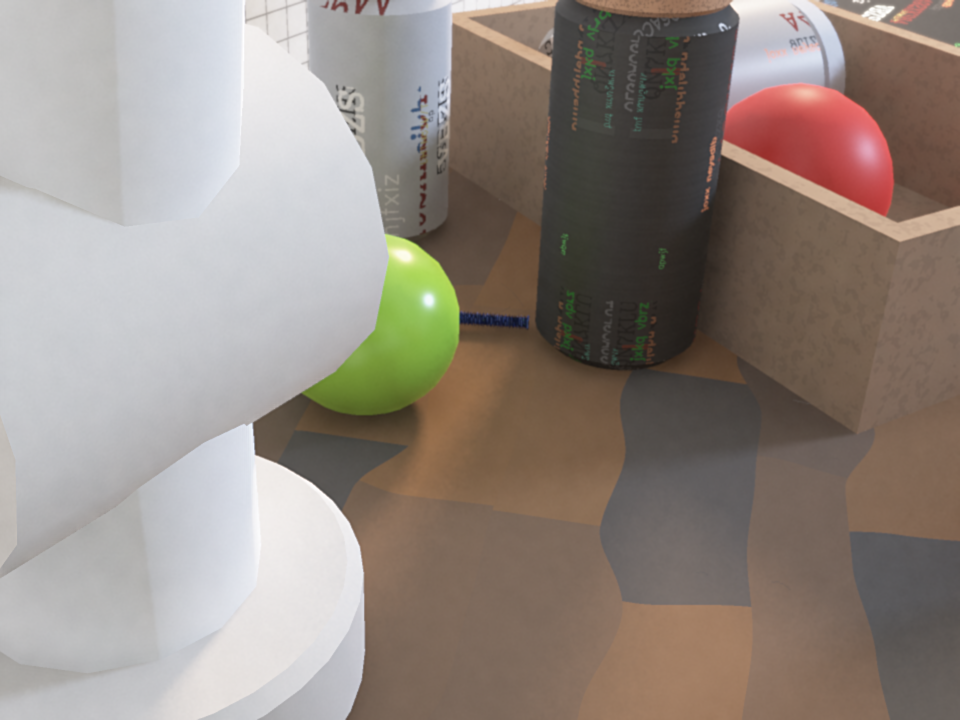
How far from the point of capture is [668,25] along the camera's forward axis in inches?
15.98

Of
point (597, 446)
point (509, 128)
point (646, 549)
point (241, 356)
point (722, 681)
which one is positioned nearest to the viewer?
point (241, 356)

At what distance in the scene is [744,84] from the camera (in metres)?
0.587

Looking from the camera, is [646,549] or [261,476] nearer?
[261,476]

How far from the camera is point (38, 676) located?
11.09 inches

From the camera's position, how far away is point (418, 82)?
525mm

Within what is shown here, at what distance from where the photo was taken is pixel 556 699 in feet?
1.077

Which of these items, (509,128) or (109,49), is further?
(509,128)

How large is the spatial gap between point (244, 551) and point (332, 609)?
26mm

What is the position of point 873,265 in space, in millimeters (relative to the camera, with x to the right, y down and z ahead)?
(132, -32, 417)

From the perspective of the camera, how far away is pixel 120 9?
8.22 inches

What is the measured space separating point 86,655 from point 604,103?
9.62 inches

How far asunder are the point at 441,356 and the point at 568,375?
67 mm

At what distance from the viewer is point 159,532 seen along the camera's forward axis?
272 millimetres

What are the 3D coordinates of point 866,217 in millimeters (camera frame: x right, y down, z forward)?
(130, -48, 421)

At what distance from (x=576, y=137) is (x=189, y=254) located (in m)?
0.220

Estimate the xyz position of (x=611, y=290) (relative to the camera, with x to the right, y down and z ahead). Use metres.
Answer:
(0.048, -0.025, 0.452)

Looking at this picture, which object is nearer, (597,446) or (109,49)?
(109,49)

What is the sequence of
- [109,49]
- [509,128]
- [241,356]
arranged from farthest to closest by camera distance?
[509,128], [241,356], [109,49]

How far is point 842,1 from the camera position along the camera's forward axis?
3.212 ft

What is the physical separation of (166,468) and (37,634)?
0.170 ft

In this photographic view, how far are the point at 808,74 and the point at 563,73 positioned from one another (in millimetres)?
225

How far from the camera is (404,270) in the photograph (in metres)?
0.415
